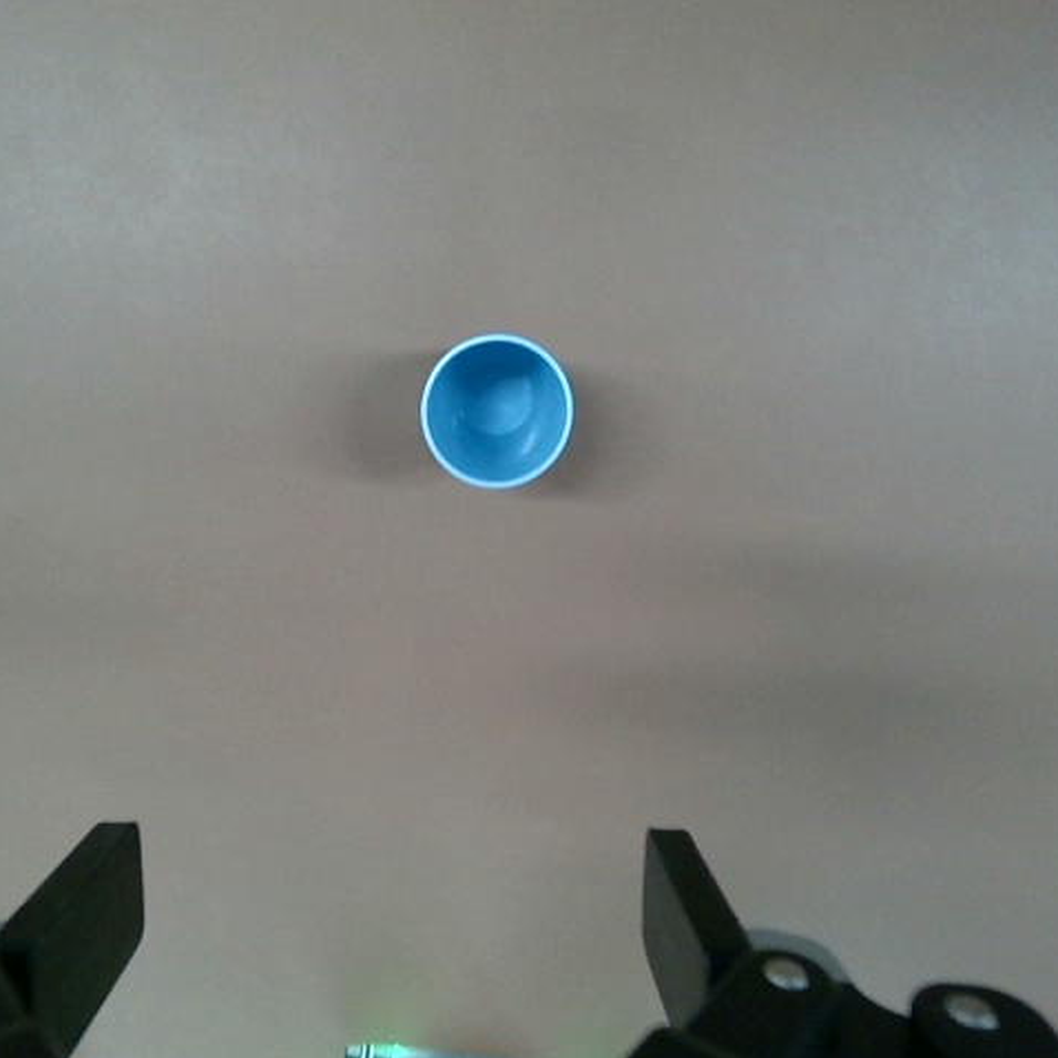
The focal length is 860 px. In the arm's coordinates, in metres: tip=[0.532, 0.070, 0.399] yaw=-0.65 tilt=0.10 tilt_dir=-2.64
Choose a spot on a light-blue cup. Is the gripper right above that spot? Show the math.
Light-blue cup: at (499, 399)
Where the gripper would land: (460, 497)
Error right in the picture: about 0.025 m
Error up in the picture: about 0.063 m
Picture right, in the arm's axes = (cos(yaw), sin(yaw)) = (cos(-0.65), sin(-0.65)) = (0.796, -0.605)
Picture up, in the arm's axes = (-sin(yaw), cos(yaw)) = (0.605, 0.796)
Move = error right * picture right + error up * picture up = 0.025 * (0.796, -0.605) + 0.063 * (0.605, 0.796) = (0.058, 0.035) m
Goal = tip + move = (0.532, 0.070) + (0.058, 0.035) = (0.590, 0.105) m
Length of the move = sqrt(0.058^2 + 0.035^2) = 0.068 m
Lined up (within 0.02 m)? 0.068 >= 0.02, so no
